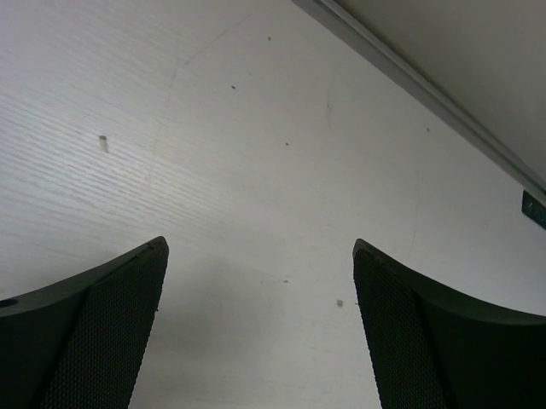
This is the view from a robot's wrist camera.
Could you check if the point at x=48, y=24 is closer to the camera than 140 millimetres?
no
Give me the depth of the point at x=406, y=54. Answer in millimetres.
It's 331 millimetres away.
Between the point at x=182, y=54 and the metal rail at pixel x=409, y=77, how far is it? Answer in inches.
Straight line: 9.1 inches.
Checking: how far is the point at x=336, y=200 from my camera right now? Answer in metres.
0.276 metres, roughly.
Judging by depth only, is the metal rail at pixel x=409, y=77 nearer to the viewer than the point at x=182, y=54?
no
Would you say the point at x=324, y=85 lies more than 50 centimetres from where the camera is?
no
